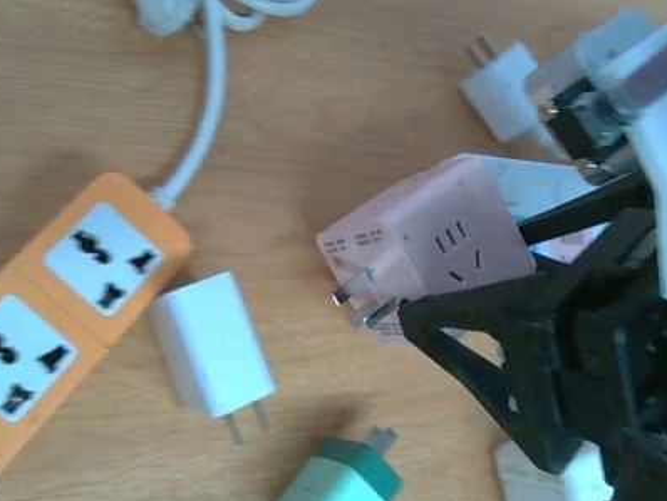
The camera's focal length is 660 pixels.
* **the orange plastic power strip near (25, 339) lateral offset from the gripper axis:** 99 millimeters left
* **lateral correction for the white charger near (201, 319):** Left
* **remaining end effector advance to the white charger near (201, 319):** 137 millimeters
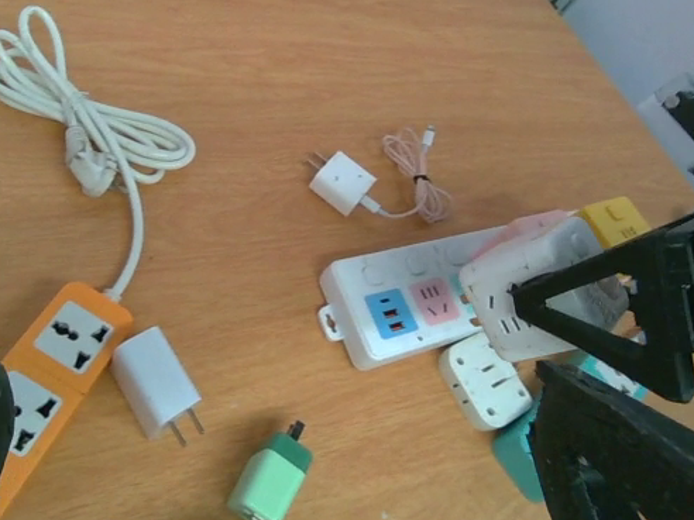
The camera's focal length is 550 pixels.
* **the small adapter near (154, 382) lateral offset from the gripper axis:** 65 millimeters left
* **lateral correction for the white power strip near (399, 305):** Right
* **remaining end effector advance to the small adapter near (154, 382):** 158 millimeters
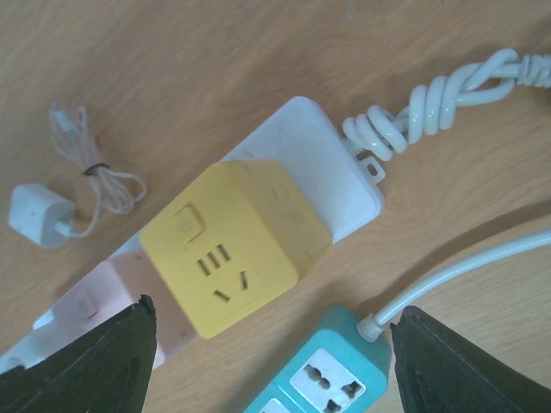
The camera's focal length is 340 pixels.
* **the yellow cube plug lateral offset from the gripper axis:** 14 millimeters left
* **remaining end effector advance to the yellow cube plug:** 45 millimeters
